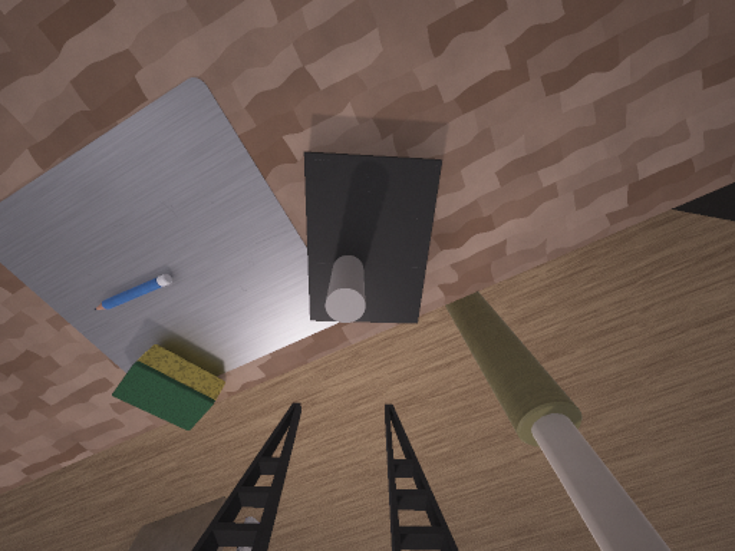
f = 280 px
<question>From where this photo was taken, how far away is the cylinder at column 346, row 290?</question>
<answer>20.7 cm</answer>
<question>What's the depth to the sponge at column 170, row 388?</question>
<answer>31.6 cm</answer>
<question>Compared with the point at column 622, row 200, is the point at column 666, row 296 closer to the camera? Return a boolean.</question>
<answer>false</answer>
